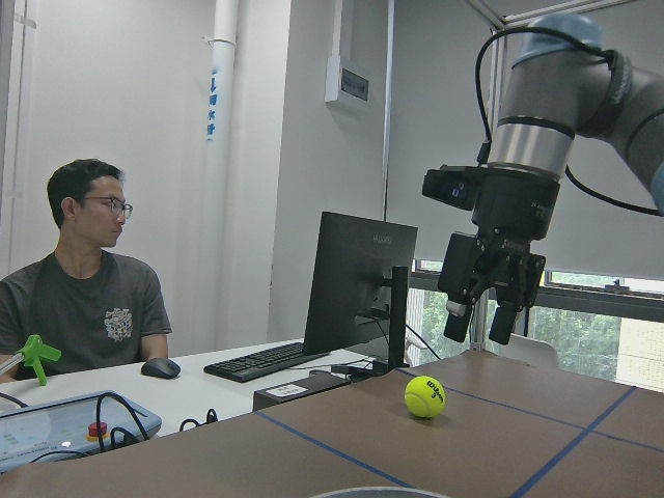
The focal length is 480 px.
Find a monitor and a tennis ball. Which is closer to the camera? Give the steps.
Monitor: at (365, 254), depth ≈ 119.1 cm
Tennis ball: at (425, 396), depth ≈ 80.1 cm
Depths: 80.1 < 119.1
Closer to the camera: tennis ball
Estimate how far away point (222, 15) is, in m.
2.509
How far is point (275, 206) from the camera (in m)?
2.406
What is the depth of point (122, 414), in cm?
91.2
